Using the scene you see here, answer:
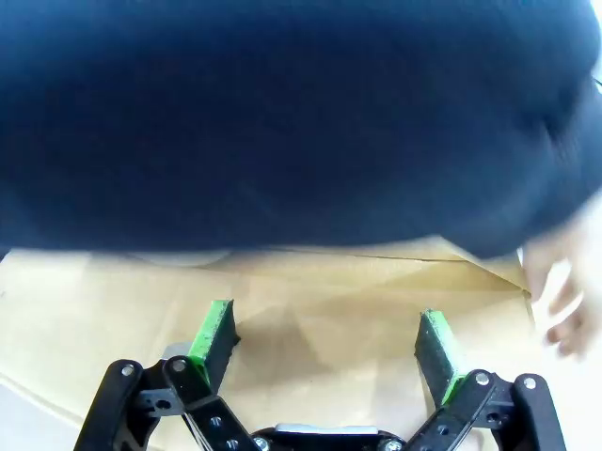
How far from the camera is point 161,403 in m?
0.095

